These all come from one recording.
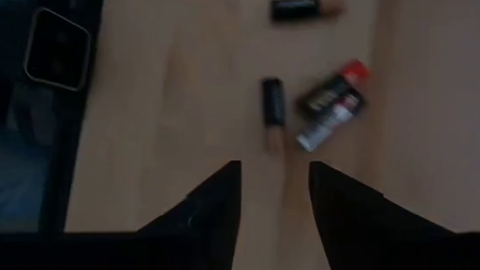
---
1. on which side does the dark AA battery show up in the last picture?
right
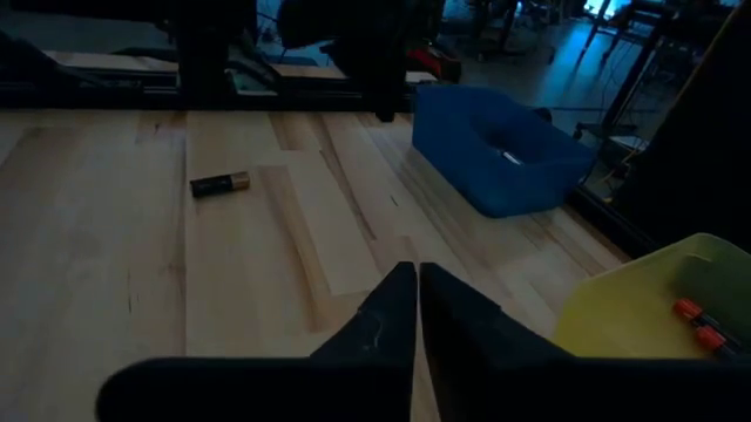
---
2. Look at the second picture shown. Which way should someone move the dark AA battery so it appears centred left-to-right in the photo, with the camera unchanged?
right
